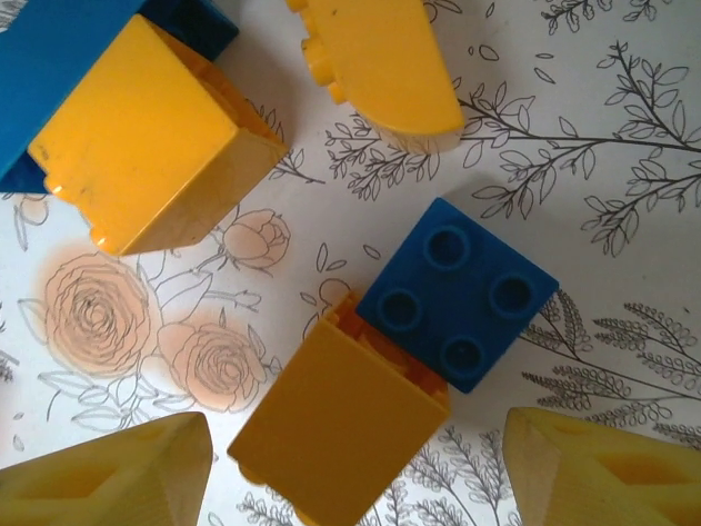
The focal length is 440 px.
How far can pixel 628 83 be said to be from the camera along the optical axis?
98 mm

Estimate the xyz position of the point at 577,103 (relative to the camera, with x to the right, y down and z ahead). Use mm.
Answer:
(53, -37, 101)

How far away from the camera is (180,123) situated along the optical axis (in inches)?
3.37

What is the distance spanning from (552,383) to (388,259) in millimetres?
52

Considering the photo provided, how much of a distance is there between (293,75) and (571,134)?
0.229 feet

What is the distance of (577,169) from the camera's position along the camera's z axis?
0.335 feet

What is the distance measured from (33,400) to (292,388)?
10.6cm

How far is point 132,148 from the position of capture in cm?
8.8

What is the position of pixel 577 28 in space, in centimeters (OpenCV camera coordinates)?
(5.2, -5.4, 9.9)

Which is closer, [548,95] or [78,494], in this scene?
[78,494]

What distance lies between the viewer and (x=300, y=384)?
0.088 m

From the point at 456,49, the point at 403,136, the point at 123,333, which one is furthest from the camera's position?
the point at 123,333

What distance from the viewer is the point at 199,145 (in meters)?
0.085

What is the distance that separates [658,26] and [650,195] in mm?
37

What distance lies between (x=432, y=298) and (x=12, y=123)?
0.097 metres

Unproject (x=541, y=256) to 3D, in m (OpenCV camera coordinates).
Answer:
(0.047, -0.002, 0.106)

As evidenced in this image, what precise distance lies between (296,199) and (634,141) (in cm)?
8.3

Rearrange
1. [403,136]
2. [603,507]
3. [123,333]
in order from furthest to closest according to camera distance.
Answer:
[123,333], [403,136], [603,507]

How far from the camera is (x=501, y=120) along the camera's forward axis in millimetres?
104

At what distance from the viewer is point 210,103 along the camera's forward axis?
8.4 centimetres

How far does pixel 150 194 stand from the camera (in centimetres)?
8.9

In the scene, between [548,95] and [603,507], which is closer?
[603,507]

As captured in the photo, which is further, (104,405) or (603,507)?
(104,405)
